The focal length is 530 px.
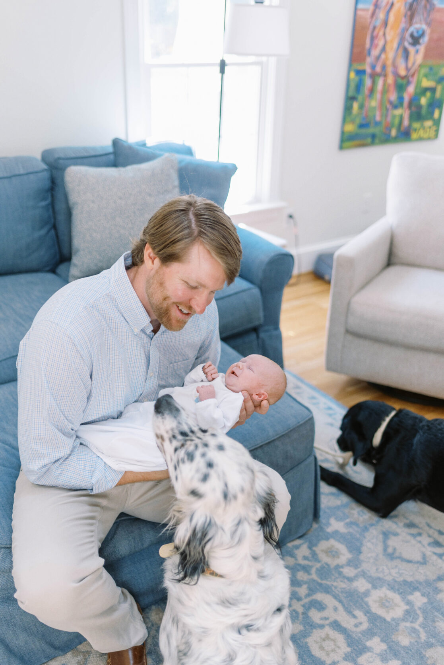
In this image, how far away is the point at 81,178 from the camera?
223 cm

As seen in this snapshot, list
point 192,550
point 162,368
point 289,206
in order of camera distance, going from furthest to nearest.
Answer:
1. point 289,206
2. point 162,368
3. point 192,550

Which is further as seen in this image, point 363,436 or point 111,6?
point 111,6

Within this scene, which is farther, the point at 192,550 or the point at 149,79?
the point at 149,79

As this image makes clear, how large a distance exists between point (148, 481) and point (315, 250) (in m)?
2.94

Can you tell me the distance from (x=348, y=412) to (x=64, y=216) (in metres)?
1.52

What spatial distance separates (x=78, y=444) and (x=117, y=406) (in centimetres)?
14

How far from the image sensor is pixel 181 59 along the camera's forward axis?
9.80 feet

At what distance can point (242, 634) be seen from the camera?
3.37 ft

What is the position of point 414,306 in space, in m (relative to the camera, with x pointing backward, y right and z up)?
(-2.39, 0.87, 0.12)

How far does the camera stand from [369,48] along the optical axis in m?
3.58

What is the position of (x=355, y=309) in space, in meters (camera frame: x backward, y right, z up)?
(-2.47, 0.62, 0.11)

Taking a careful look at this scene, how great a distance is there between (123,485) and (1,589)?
1.15 ft

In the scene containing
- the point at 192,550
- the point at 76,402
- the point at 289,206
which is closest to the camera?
the point at 192,550

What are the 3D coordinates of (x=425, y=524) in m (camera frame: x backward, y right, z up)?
(-1.91, 0.74, -0.69)

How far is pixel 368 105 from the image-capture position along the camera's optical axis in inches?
149

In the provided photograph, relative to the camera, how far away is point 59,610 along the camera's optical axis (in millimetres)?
1149

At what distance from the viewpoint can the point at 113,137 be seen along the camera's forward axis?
2.89 meters

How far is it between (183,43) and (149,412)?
7.99 feet

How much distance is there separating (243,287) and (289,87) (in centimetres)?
174

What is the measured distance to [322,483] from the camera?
6.82 ft

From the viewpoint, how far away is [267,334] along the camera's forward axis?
2477mm
